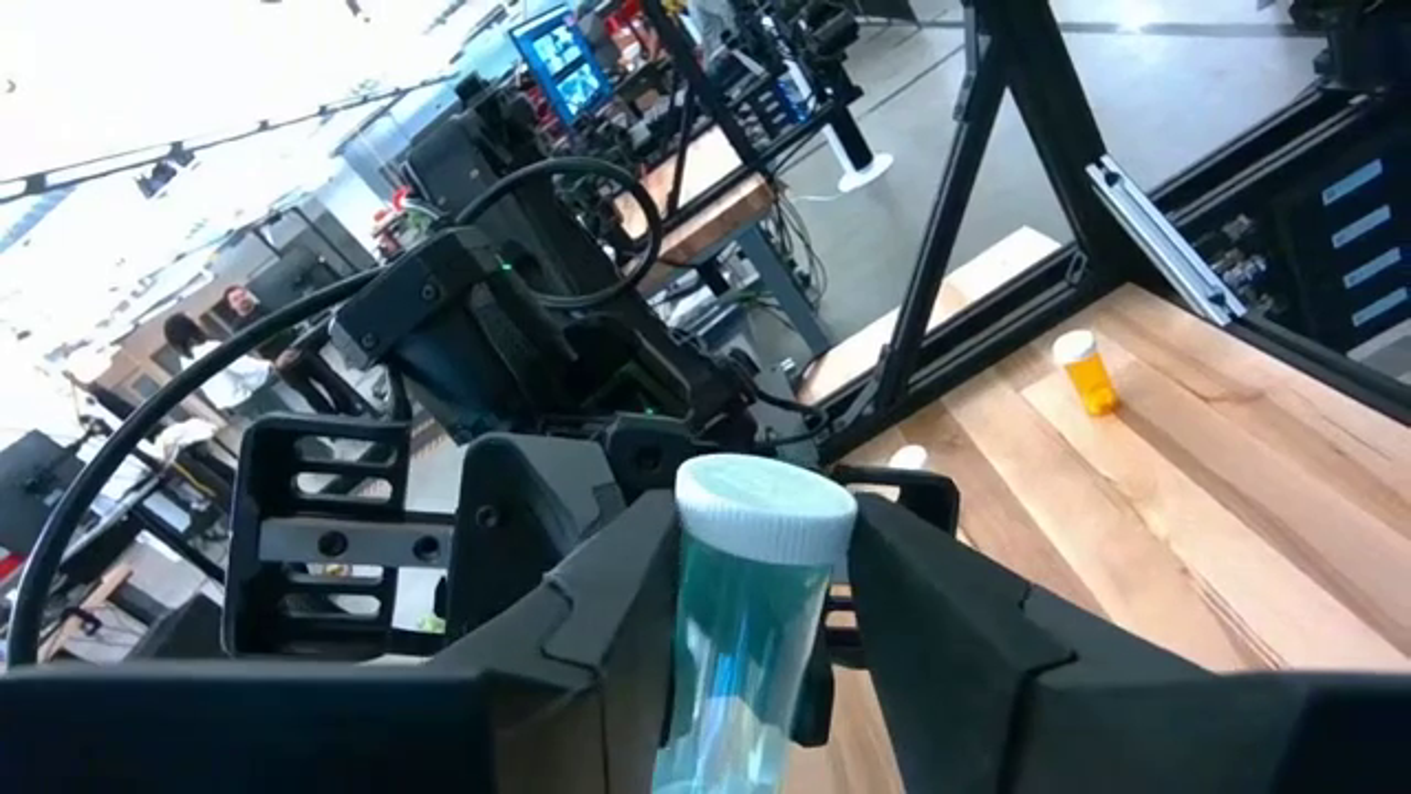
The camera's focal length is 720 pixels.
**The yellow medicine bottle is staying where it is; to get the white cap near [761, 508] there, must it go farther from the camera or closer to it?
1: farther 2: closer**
1

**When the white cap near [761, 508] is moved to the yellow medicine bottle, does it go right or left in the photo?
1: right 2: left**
1

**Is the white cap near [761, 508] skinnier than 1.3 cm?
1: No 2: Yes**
1

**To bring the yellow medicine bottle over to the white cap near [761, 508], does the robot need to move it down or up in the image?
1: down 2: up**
1

